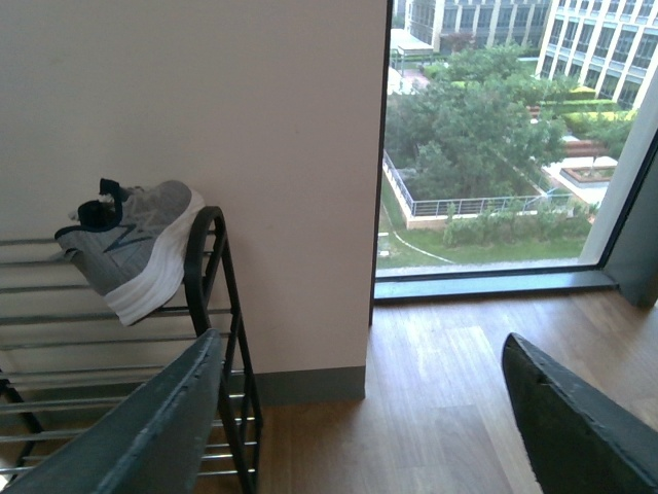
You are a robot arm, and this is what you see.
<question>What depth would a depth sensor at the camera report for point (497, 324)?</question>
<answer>112.2 cm</answer>
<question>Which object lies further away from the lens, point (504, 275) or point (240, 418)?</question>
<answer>point (504, 275)</answer>
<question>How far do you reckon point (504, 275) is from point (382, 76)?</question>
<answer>88.3 cm</answer>
